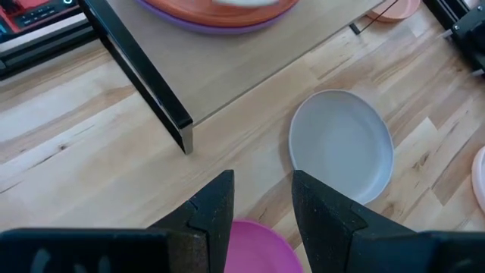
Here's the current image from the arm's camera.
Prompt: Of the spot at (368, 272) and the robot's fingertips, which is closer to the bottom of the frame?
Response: The spot at (368, 272).

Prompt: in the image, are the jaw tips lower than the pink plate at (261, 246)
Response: No.

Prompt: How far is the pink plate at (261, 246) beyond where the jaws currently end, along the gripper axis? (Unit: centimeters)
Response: Roughly 16.2 cm.

